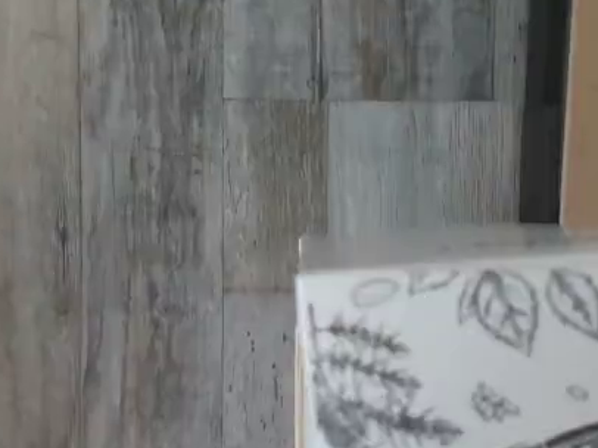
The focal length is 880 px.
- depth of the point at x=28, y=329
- Roughly 455 millimeters
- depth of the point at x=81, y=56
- Roughly 443 millimeters
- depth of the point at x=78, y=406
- Roughly 457 millimeters
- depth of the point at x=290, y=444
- Roughly 457 millimeters
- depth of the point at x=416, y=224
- Roughly 448 millimeters
